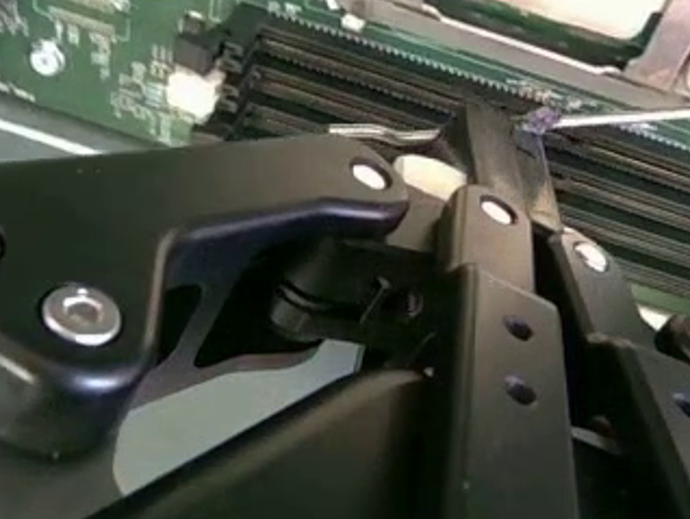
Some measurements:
Estimate depth: the surface at (513, 90). (in inches) Use a full sentence. The surface at (513, 90) lies at roughly 6.8 inches from the camera.
In this image, which is closer: the surface at (652, 394) or the surface at (526, 55)? Use a full sentence. Of the surface at (652, 394) and the surface at (526, 55), the lower depth value goes to the surface at (652, 394).
how far away is the surface at (348, 454) from the camera in this shot
(in inches) Use a full sentence. The distance between the lens and the surface at (348, 454) is 3.0 inches.
i need the depth for the surface at (372, 259)
(in inches) Use a full sentence. The range from the camera to the surface at (372, 259) is 4.3 inches.
